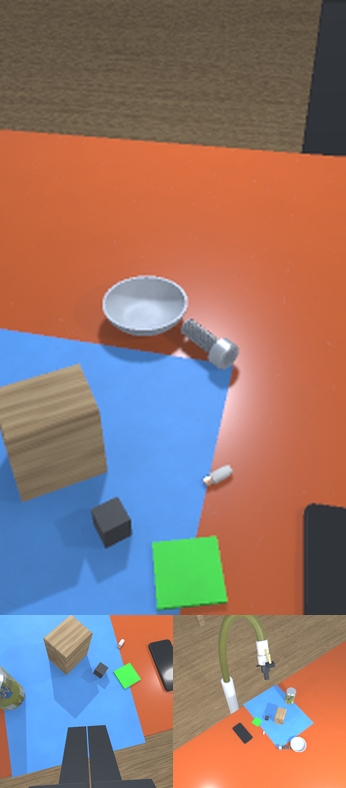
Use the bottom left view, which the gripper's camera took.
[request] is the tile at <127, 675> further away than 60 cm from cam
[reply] no
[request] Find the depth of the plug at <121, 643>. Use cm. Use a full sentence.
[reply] From the lens, the plug at <121, 643> is about 38.3 cm away.
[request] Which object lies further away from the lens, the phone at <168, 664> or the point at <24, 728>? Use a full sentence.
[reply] When the phone at <168, 664> and the point at <24, 728> are compared by camera distance, the farther is the phone at <168, 664>.
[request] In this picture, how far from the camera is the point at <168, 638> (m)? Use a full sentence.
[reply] The z-distance from the camera to the point at <168, 638> is 0.414 m.
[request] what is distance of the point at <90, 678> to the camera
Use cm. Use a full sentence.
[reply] The z-distance from the camera to the point at <90, 678> is 35.9 cm.
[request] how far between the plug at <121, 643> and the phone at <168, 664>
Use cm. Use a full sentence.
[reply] The Euclidean distance from the plug at <121, 643> to the phone at <168, 664> measures 13.9 cm.
